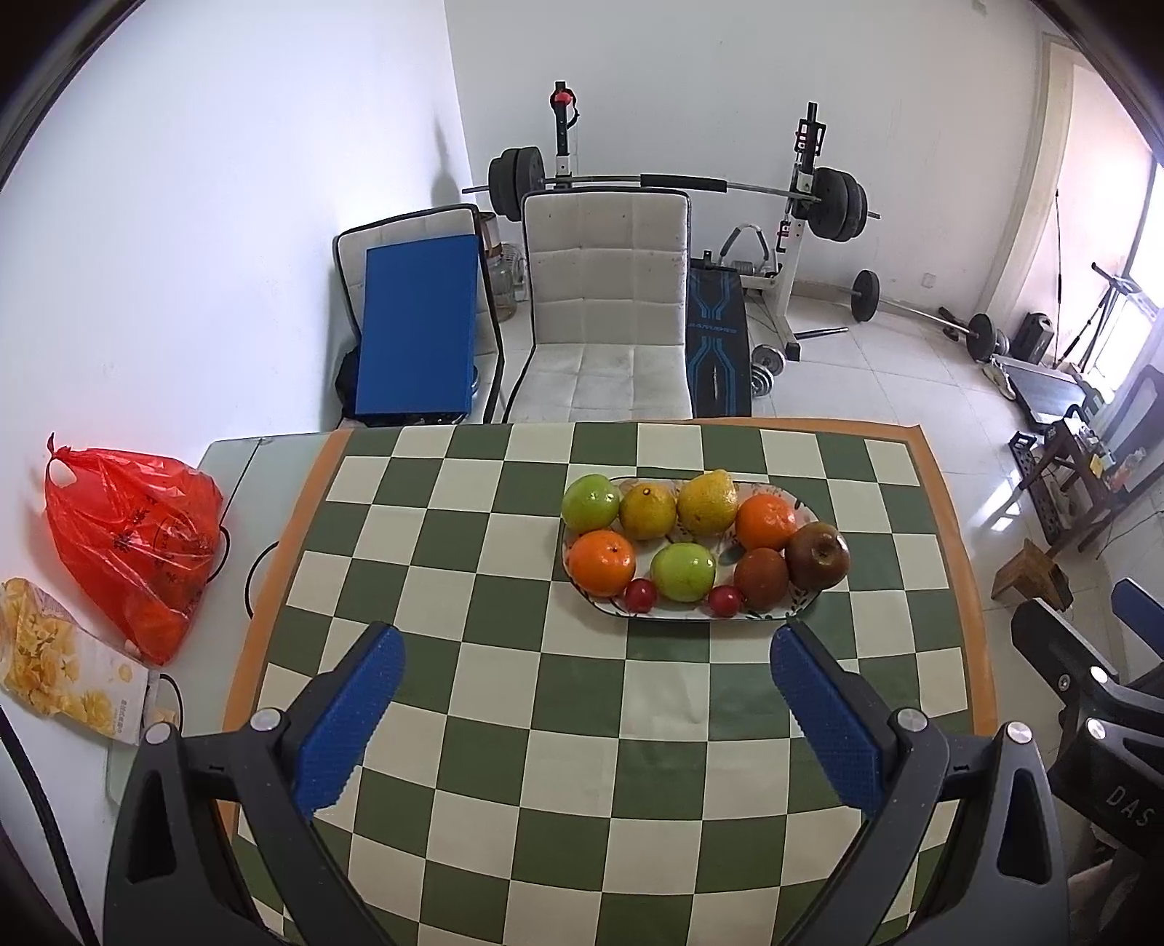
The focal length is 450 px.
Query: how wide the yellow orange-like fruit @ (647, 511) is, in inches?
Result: ~2.2 in.
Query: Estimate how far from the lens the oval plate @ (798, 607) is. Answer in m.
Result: ~0.377 m.
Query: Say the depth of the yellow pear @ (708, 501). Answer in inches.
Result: ~16.1 in.
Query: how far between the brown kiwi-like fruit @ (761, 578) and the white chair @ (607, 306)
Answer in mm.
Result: ~880 mm.
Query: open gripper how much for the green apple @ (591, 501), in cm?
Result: ~6.0 cm.
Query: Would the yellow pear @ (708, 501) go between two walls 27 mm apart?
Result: No.
